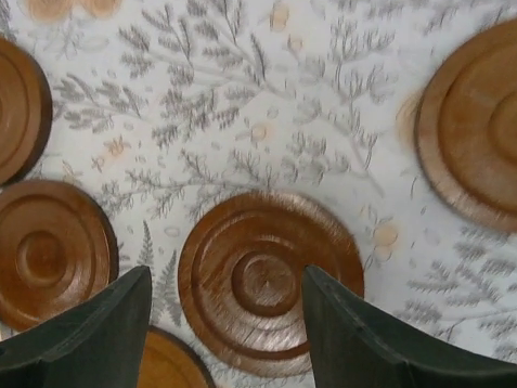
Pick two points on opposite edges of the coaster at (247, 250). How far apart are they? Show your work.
Physical size ≈ 10.8 cm
Edges: (213, 352), (317, 204)
Size in the image = √((317 − 213)² + (352 − 204)²) = 181 px
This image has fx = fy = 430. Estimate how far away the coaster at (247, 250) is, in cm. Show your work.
Depth = focal length × physical size ÷ size in the image = 430 × 10.8 ÷ 181 = 25.7 cm
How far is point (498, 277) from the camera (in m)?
0.22
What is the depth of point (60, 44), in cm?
28.8
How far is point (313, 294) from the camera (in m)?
0.13
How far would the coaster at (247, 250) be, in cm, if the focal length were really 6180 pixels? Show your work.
Depth = focal length × physical size ÷ size in the image = 6180 × 10.8 ÷ 181 = 368.8 cm
